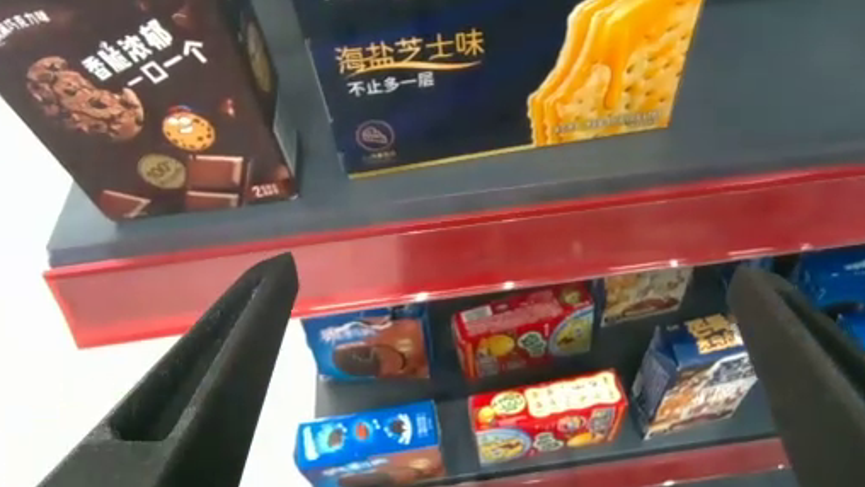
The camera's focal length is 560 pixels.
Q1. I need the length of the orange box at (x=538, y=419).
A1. 14.2 centimetres

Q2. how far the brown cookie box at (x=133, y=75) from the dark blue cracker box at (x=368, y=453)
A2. 36.6 centimetres

